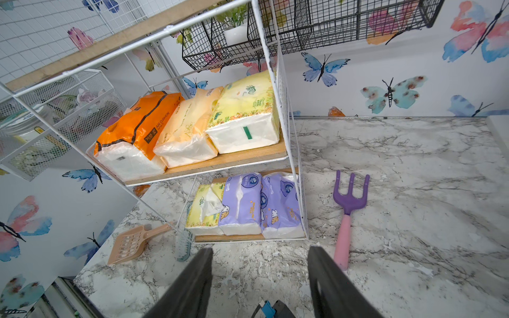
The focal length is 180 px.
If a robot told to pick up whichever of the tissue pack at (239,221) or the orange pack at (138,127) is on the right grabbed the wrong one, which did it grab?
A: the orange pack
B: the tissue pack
A
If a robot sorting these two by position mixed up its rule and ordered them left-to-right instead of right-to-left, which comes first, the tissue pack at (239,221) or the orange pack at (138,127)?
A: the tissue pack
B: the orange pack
B
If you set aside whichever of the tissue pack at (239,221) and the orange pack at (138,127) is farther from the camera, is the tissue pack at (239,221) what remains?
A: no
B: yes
A
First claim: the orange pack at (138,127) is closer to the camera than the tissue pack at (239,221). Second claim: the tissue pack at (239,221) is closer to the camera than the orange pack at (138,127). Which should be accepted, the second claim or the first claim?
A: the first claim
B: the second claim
A
